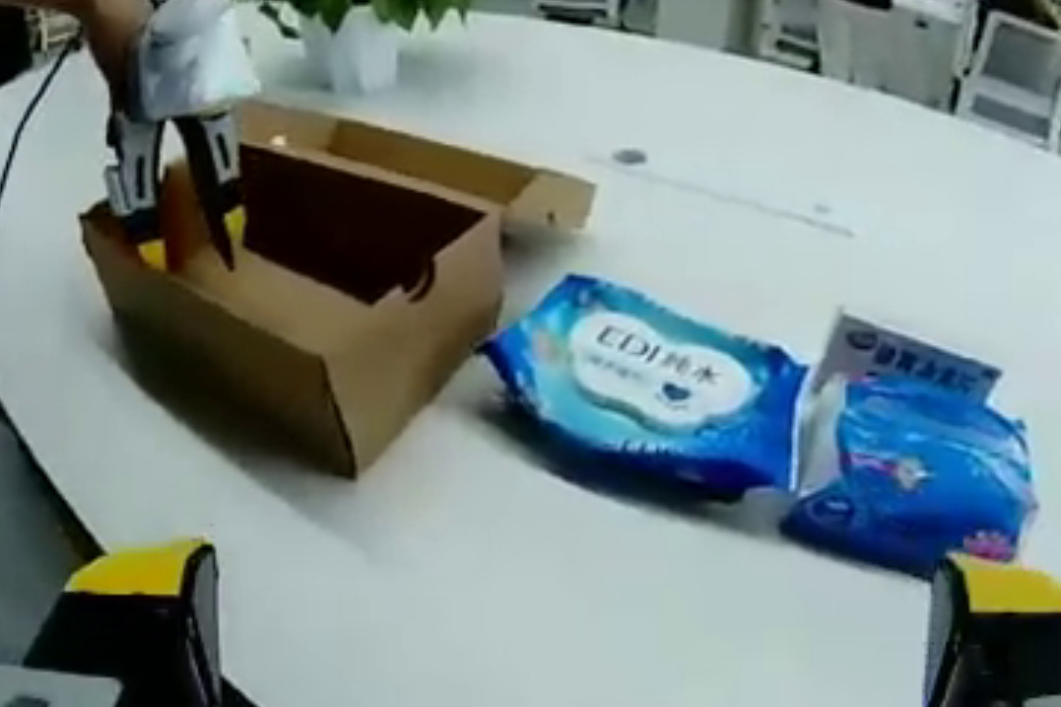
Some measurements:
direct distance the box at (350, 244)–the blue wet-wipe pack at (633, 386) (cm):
23.7
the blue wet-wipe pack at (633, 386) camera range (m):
0.334
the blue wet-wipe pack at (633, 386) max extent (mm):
170
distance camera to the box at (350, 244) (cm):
44.0
